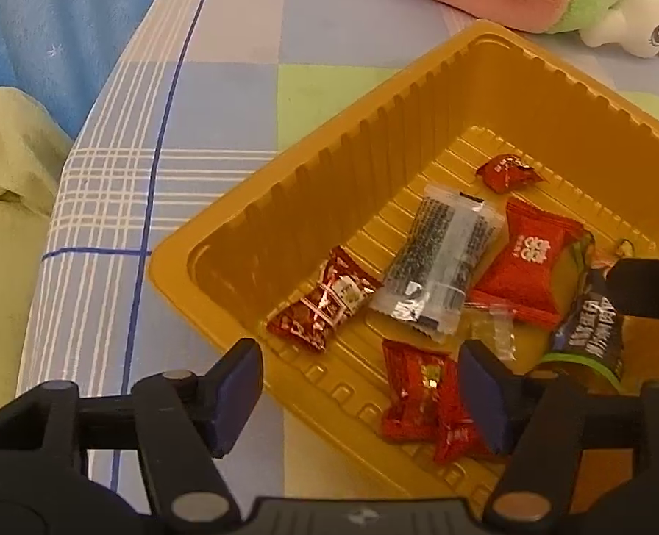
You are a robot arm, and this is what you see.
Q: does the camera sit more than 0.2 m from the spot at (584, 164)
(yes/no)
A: Yes
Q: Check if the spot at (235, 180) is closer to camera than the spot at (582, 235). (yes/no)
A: No
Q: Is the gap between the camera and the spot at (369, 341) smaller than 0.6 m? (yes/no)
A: Yes
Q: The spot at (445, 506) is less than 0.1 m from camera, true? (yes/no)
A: Yes
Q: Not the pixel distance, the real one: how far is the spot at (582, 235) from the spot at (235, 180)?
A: 0.20 m
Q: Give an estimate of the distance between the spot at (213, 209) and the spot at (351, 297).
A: 0.08 m
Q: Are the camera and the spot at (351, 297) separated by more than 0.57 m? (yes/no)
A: No
